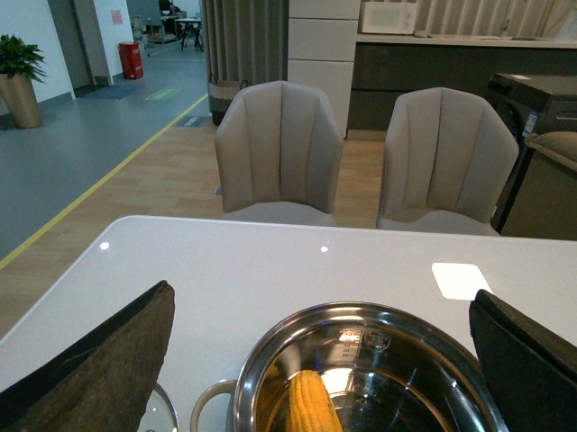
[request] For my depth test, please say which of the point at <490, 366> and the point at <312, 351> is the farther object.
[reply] the point at <312, 351>
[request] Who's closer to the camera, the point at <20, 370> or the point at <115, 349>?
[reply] the point at <115, 349>
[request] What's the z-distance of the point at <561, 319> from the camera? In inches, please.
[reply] 23.8 inches
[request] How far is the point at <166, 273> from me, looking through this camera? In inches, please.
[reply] 26.6 inches
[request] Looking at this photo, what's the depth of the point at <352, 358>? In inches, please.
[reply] 16.2 inches
